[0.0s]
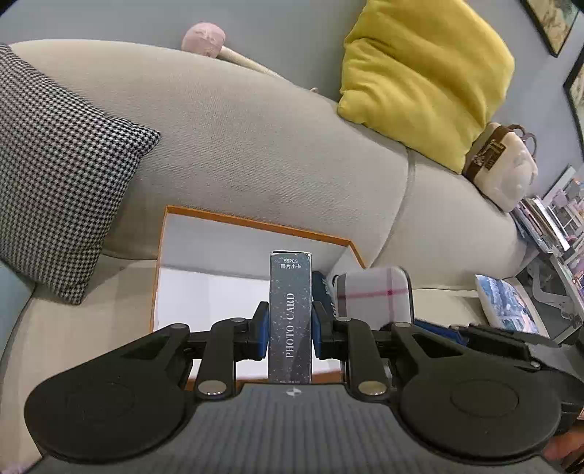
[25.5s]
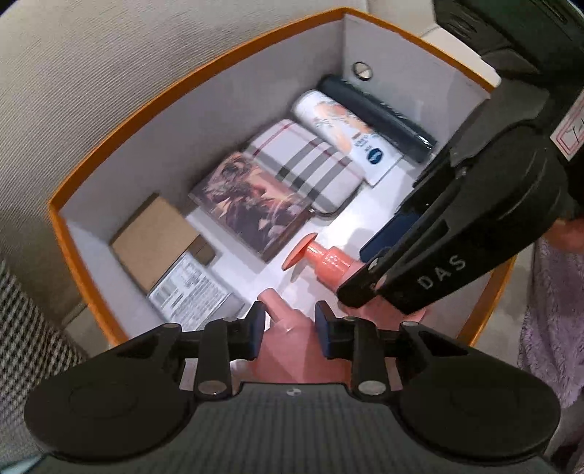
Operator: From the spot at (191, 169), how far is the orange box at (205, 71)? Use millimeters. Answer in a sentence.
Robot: In the real scene, the spot at (191, 169) and the orange box at (205, 71) are separated by 76 mm, point to point.
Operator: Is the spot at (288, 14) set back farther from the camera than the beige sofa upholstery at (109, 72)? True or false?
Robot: True
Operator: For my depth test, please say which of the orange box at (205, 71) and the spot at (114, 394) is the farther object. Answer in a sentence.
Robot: Comparing how far the orange box at (205, 71) and the spot at (114, 394) are from the camera, the farther is the orange box at (205, 71).
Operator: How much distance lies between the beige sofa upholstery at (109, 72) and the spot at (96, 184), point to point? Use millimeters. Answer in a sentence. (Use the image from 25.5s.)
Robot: In the real scene, the beige sofa upholstery at (109, 72) and the spot at (96, 184) are separated by 85 mm, point to point.
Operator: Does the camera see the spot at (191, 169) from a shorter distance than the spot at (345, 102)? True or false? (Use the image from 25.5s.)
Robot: True
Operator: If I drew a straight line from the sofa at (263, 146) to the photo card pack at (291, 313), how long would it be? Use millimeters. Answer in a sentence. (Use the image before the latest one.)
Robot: The distance of the sofa at (263, 146) from the photo card pack at (291, 313) is about 295 mm.
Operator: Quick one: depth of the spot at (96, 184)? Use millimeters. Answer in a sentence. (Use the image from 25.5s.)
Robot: Seen from the camera, the spot at (96, 184) lies at a depth of 126 mm.
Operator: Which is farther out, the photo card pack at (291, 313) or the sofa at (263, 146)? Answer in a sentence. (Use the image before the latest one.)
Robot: From the camera's viewpoint, the farther of the photo card pack at (291, 313) and the sofa at (263, 146) is the sofa.
